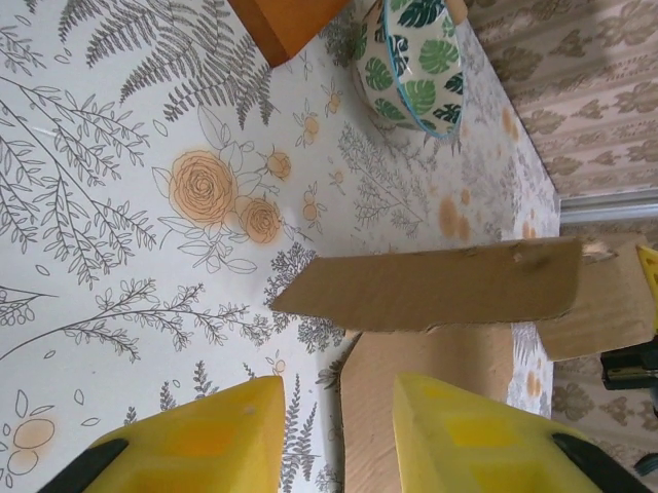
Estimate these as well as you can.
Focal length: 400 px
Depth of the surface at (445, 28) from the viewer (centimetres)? 33.2
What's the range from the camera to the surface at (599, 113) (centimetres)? 62.2
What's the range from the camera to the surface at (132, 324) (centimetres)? 18.2
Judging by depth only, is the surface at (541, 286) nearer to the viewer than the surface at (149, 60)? Yes.
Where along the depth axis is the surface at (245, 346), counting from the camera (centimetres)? 22.9
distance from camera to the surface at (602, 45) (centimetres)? 51.6
